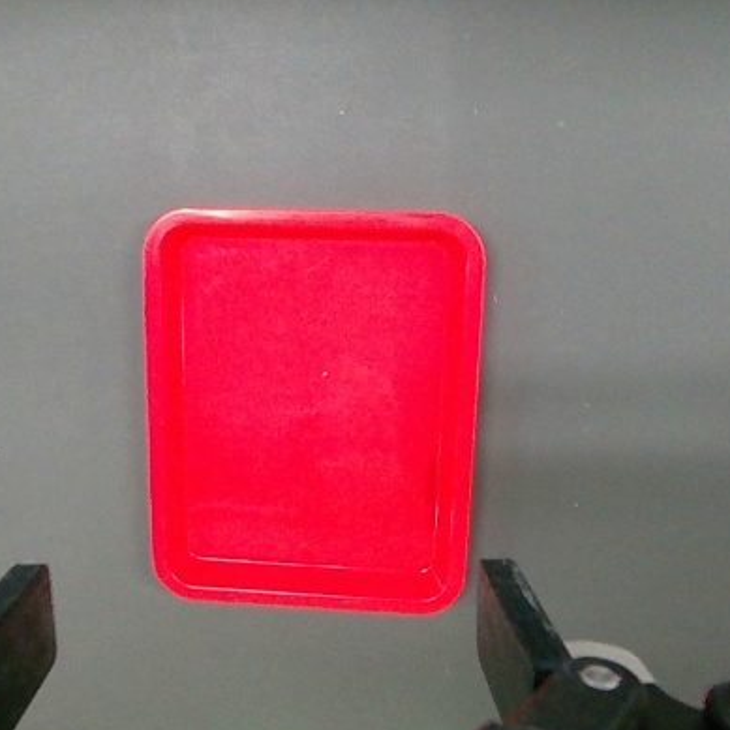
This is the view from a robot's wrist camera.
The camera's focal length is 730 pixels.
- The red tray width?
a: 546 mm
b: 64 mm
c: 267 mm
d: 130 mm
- c
